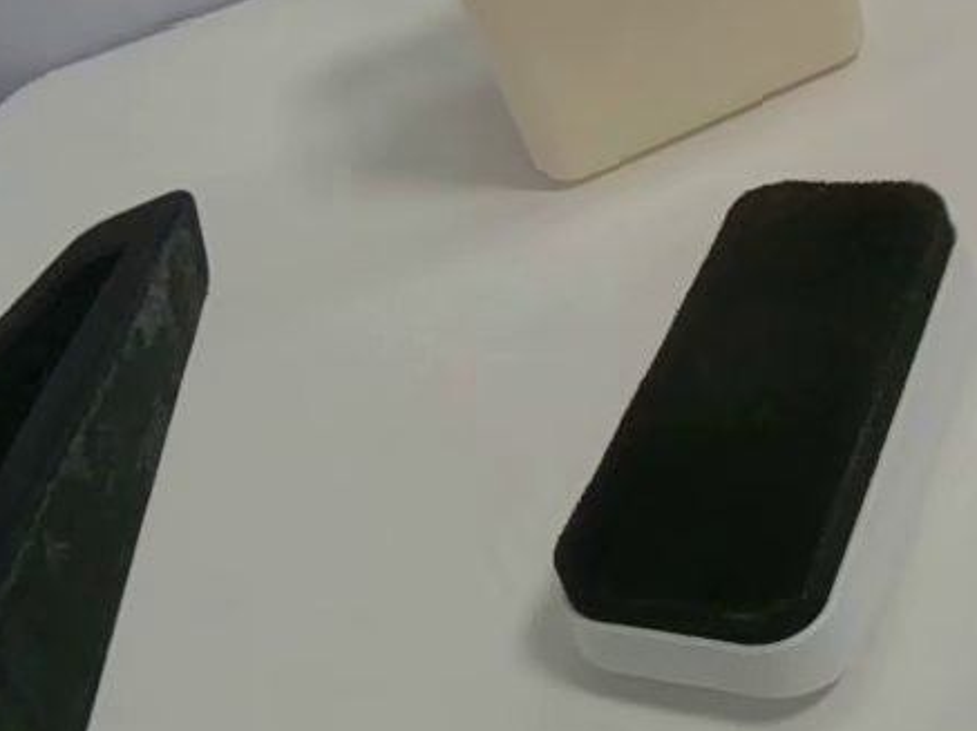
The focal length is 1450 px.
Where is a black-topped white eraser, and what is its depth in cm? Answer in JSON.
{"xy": [743, 524], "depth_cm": 27.4}
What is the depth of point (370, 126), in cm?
51.3
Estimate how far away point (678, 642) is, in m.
0.269
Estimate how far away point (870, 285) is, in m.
0.313
